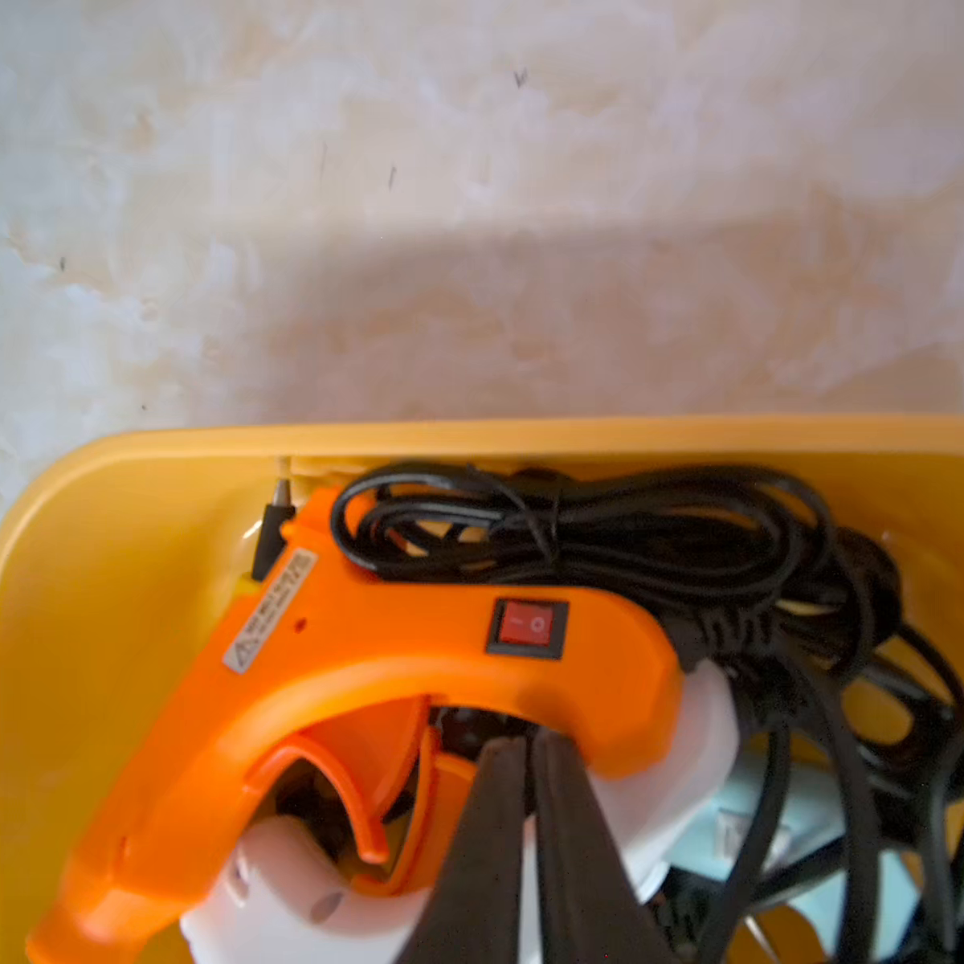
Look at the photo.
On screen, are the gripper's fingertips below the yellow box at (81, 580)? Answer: Yes
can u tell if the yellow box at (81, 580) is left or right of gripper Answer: Left
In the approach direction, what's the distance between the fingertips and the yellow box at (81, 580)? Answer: About 52 mm
